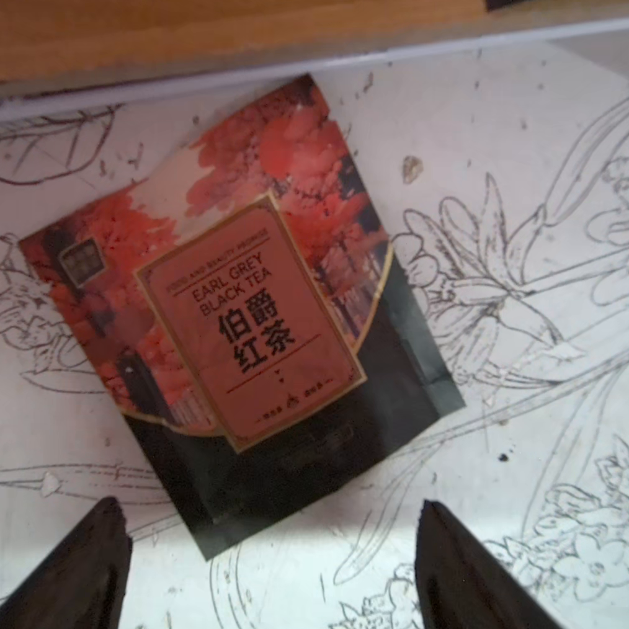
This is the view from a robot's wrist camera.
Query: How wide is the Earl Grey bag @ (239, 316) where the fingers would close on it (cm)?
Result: About 7.7 centimeters
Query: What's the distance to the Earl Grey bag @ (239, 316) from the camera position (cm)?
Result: About 10.2 centimeters
